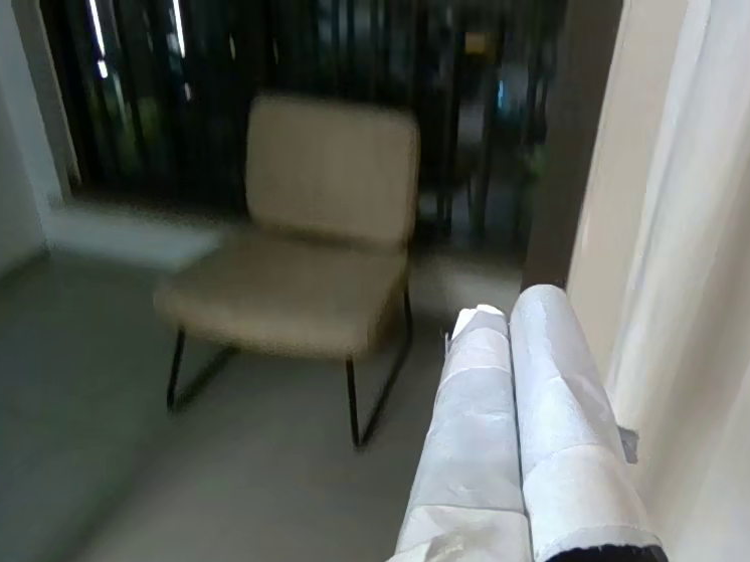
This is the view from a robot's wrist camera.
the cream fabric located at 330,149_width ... 0.51 meters.
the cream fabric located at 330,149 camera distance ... 1.87 meters.
